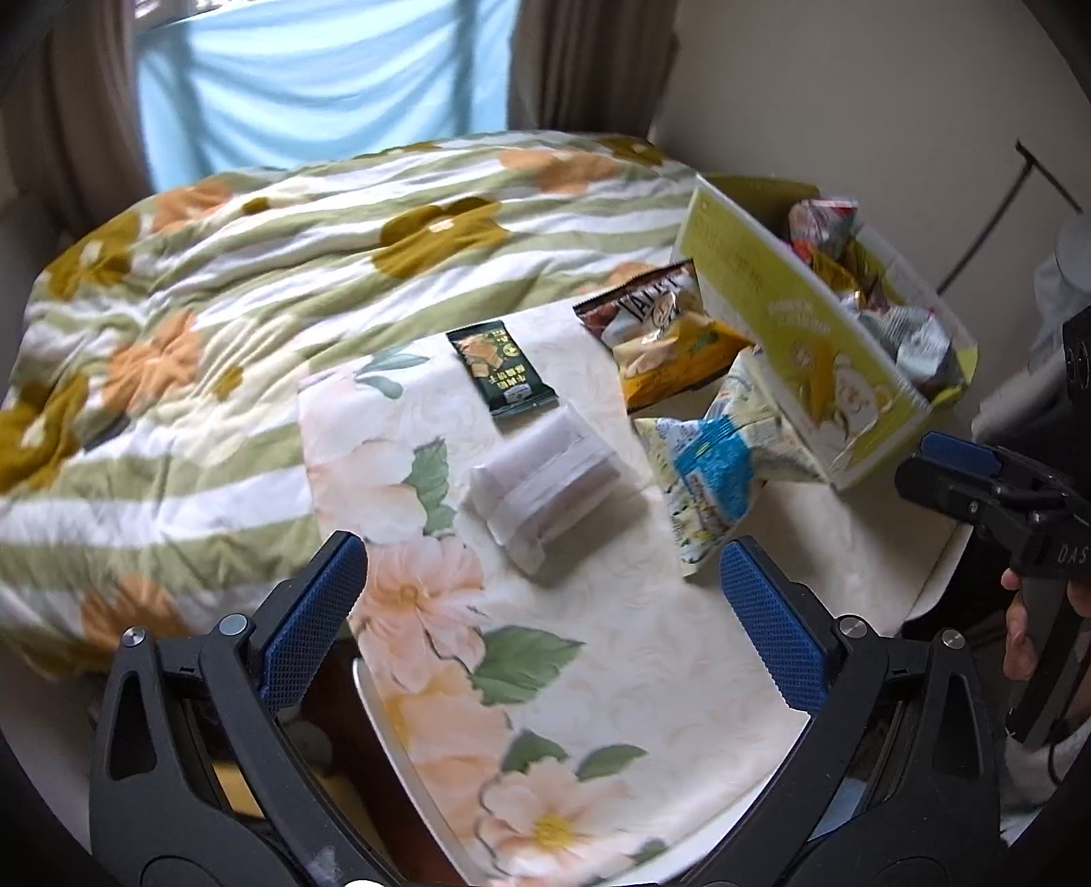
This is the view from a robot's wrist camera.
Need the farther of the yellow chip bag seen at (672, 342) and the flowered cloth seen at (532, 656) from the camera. The yellow chip bag, it's more distant.
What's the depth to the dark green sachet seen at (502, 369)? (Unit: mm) Depth: 328 millimetres.
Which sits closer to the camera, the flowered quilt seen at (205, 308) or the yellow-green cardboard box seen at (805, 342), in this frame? It looks like the yellow-green cardboard box is nearer.
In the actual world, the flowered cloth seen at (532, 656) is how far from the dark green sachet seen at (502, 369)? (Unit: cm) Approximately 21.1 centimetres.
